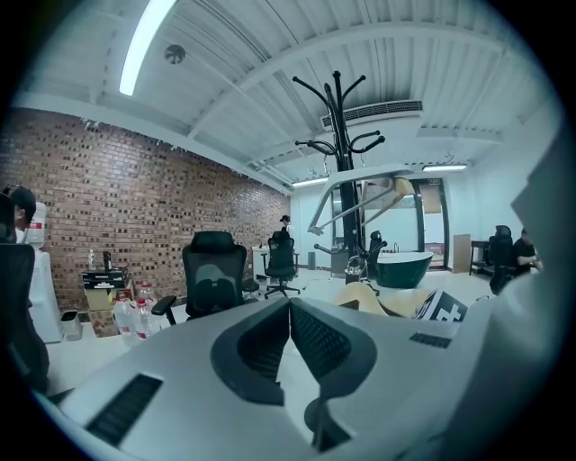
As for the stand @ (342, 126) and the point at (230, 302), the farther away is the point at (230, 302).
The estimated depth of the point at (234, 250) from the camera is 1.37 meters.
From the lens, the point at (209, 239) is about 1.22 meters away.
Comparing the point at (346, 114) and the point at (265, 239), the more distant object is the point at (265, 239).
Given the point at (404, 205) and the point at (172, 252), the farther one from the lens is the point at (404, 205).
